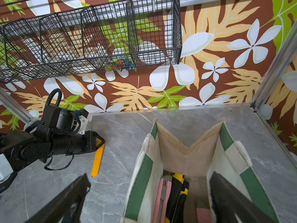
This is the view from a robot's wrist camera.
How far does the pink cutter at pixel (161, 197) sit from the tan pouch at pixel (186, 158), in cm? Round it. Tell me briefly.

My estimate is 15cm.

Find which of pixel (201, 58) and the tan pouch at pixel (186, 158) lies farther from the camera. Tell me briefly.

That's pixel (201, 58).

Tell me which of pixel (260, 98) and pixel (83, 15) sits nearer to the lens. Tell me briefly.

Pixel (83, 15) is closest.

